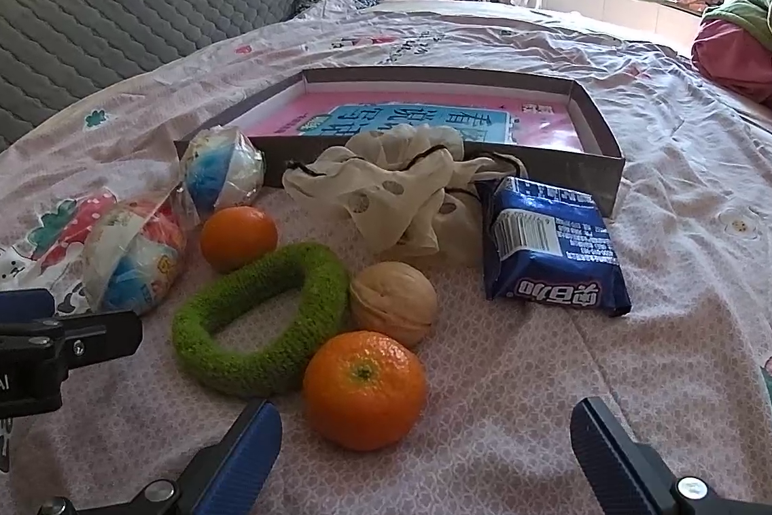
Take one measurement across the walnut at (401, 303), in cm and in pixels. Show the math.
True span ~ 3.5 cm
Edge pixels: (350, 283), (437, 318)
Span in the image = sqrt((437 - 350)**2 + (318 - 283)**2) = 94 px
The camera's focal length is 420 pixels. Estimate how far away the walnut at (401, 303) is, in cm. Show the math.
Depth = focal length * true span / span in the image = 420 * 3.5 / 94 = 15.6 cm
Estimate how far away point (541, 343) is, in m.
0.157
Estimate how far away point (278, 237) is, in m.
0.206
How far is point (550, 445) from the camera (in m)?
0.126
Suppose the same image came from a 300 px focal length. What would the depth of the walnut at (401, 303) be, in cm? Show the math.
Depth = focal length * true span / span in the image = 300 * 3.5 / 94 = 11.2 cm
